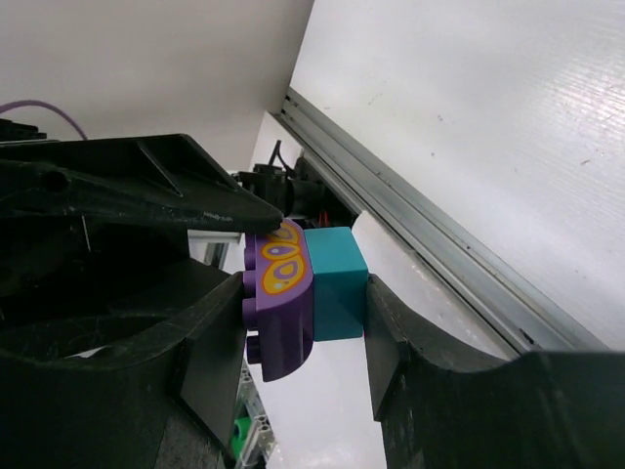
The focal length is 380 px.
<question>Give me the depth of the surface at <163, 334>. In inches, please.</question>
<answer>The distance between the camera and the surface at <163, 334> comes out to 3.3 in.</answer>
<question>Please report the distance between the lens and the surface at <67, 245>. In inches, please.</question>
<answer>The depth of the surface at <67, 245> is 6.6 in.</answer>
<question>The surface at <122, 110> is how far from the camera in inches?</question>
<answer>In this image, the depth of the surface at <122, 110> is roughly 27.3 in.</answer>
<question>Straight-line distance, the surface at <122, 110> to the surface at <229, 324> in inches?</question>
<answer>A string stretched from the surface at <122, 110> to the surface at <229, 324> would measure 28.3 in.</answer>
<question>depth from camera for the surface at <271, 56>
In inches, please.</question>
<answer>From the viewpoint of this photo, the surface at <271, 56> is 29.6 in away.</answer>
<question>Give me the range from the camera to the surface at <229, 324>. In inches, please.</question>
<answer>In camera coordinates, the surface at <229, 324> has a depth of 4.3 in.</answer>
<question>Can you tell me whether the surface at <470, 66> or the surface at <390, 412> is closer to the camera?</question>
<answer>Of the surface at <470, 66> and the surface at <390, 412>, the lower depth value goes to the surface at <390, 412>.</answer>
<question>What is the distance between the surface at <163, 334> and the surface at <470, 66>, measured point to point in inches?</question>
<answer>The 3D distance between the surface at <163, 334> and the surface at <470, 66> comes to 16.4 in.</answer>
